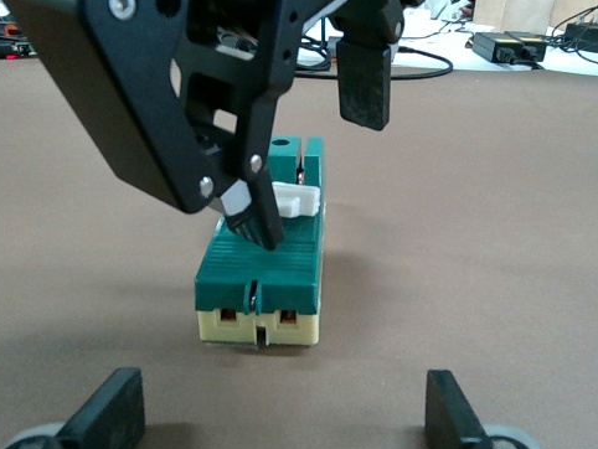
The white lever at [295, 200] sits 18.6 cm from the camera.
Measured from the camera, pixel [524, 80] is 57.0 cm away.
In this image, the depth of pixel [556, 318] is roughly 19.1 cm.
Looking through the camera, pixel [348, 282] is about 21.5 cm away.
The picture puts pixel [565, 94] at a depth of 51.1 cm.
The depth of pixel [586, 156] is 35.0 cm.
